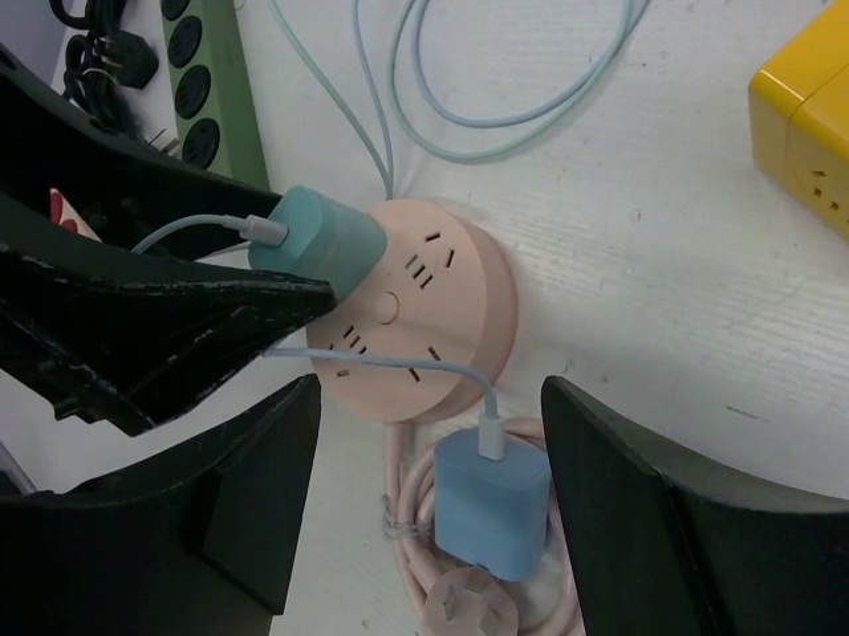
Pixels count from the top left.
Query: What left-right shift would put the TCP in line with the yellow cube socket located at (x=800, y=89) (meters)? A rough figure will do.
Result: 0.09 m right
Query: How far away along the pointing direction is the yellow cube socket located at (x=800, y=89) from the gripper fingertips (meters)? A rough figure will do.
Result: 0.05 m
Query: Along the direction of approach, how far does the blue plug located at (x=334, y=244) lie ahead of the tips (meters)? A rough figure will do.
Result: 0.08 m
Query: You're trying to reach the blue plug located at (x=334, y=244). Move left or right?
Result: left
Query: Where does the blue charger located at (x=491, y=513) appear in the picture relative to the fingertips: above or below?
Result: below
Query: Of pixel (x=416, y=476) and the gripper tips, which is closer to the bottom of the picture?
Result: pixel (x=416, y=476)
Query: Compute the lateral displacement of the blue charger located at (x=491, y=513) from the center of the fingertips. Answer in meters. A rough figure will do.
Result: 0.02 m right
